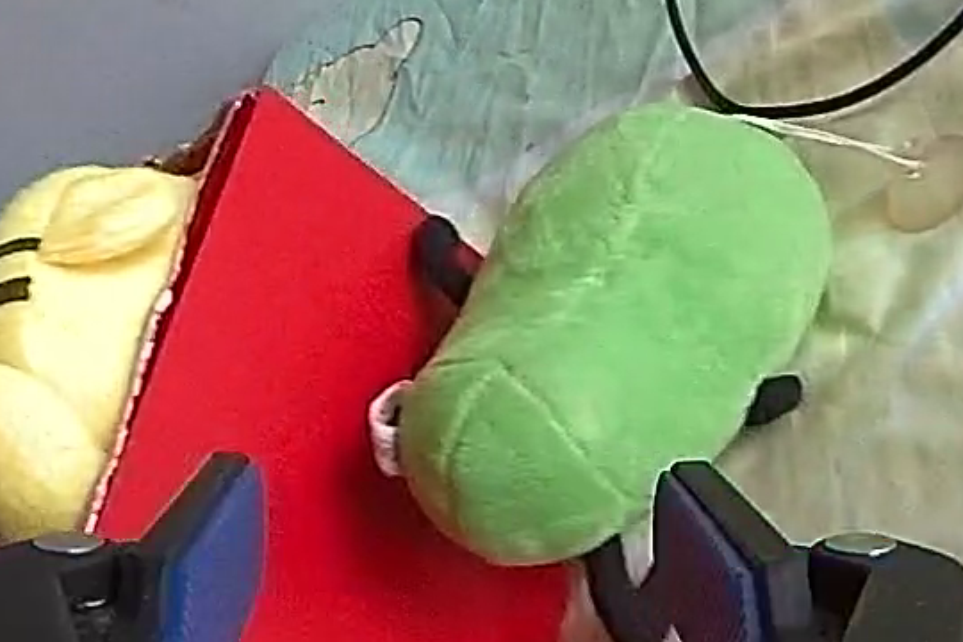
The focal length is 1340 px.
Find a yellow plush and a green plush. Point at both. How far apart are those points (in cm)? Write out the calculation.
Yellow plush: at (68, 280), depth ≈ 27.6 cm
Green plush: at (651, 273), depth ≈ 27.5 cm
Difference across the image ≈ 12.3 cm
Depth difference = 27.6 − 27.5 = 0.1 cm
Total distance = √(difference across the image² + depth difference²) = √(12.3² + 0.1²) = 12.3 cm
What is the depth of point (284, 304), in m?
0.302
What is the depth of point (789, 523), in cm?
28.4
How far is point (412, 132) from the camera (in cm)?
57.6
